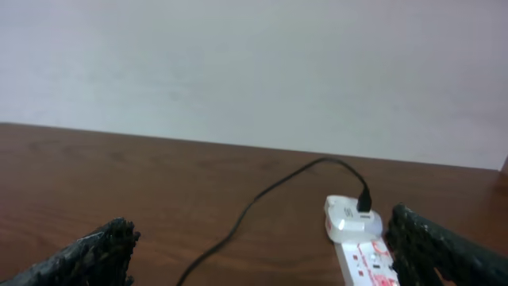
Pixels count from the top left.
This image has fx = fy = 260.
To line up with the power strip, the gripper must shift right.
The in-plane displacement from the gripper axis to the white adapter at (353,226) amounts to 13.0 cm right and 16.5 cm down.
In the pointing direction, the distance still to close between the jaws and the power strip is 15.9 cm.
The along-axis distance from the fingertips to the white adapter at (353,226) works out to 18.4 cm.
